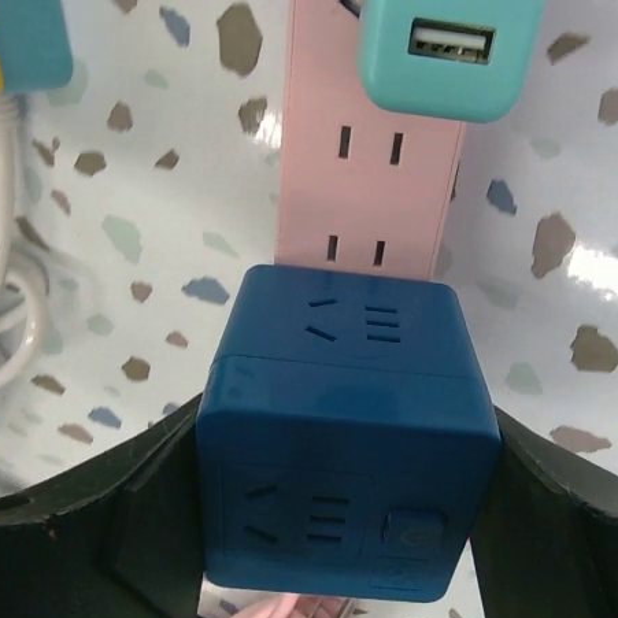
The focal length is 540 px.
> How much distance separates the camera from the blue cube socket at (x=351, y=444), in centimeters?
10.3 cm
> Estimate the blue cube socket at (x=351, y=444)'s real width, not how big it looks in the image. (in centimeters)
5.8 cm
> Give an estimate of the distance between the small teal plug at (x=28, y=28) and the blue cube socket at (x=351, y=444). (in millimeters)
156 mm
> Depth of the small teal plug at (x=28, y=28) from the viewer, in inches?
6.2 in
